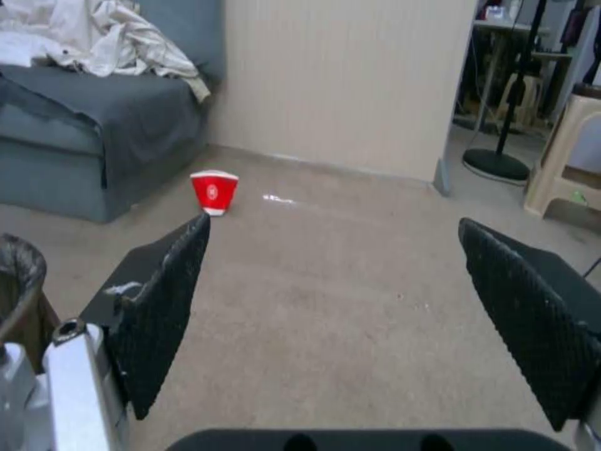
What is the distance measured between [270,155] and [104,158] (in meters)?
0.850

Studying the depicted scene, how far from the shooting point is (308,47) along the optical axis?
138.3cm

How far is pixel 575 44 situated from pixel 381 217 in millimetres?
3222

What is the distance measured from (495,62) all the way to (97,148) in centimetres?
297.4

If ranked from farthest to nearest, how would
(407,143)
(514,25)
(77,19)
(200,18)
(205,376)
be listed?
1. (514,25)
2. (407,143)
3. (200,18)
4. (77,19)
5. (205,376)

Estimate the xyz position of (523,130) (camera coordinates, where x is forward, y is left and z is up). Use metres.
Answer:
(3.142, -2.319, 0.778)

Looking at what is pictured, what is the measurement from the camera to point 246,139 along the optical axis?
1.546m

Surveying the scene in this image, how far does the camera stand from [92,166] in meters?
0.838

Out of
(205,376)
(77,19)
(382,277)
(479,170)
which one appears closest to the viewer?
(205,376)

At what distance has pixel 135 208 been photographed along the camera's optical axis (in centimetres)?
101.2

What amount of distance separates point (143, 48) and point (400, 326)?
1.131 meters

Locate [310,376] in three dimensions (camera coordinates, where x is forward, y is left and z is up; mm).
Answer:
(589, -22, -210)

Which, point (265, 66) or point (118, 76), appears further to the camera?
point (265, 66)

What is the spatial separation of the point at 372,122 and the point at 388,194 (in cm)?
29.1

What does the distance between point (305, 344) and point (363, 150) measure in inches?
40.32

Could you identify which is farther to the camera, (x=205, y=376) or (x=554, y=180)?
(x=554, y=180)

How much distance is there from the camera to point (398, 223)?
3.809 feet

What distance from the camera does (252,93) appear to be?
1469 millimetres

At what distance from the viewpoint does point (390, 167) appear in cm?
152.1

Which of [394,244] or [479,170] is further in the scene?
[479,170]

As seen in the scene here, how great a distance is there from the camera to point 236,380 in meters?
0.565

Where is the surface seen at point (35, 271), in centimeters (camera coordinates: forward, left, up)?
(31.6, 27.3, -3.1)

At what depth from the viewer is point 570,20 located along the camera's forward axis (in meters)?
2.945
